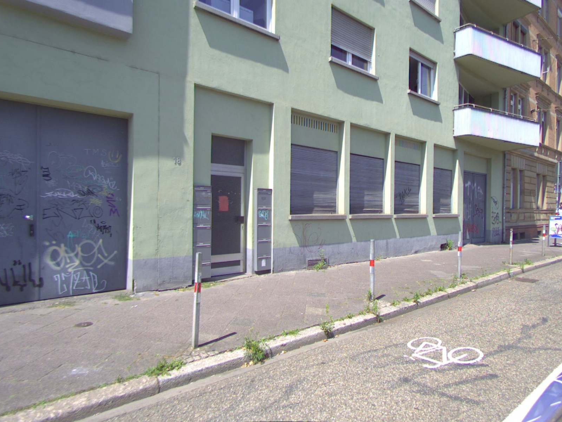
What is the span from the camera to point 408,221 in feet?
35.1

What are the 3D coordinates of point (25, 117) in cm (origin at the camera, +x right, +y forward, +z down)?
(-363, 498, -127)

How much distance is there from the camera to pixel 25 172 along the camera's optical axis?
498 centimetres

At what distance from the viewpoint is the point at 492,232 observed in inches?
582

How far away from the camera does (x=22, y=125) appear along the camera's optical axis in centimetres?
495

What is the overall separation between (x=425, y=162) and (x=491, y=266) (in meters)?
3.95

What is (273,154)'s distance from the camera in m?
7.44

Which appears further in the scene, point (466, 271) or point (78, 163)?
point (466, 271)

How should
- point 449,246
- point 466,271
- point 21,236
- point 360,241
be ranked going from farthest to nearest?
1. point 449,246
2. point 360,241
3. point 466,271
4. point 21,236

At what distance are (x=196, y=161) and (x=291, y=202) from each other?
98.0 inches

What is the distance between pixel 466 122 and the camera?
1213 cm

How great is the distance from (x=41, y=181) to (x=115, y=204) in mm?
1045

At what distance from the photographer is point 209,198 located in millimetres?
6521

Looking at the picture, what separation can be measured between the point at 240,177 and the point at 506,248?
10.7 meters

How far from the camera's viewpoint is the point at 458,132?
1238 centimetres

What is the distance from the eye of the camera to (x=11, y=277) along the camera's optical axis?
4905 mm

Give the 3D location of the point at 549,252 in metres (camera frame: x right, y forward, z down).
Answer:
(9.06, 11.68, 1.35)

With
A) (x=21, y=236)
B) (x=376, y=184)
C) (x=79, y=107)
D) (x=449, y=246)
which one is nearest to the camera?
(x=21, y=236)

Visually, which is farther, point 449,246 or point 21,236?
point 449,246

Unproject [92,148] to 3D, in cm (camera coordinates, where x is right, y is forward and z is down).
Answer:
(-296, 551, -95)

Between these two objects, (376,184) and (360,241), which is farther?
(376,184)

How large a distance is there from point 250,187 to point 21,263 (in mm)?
4014

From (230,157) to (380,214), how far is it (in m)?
4.70
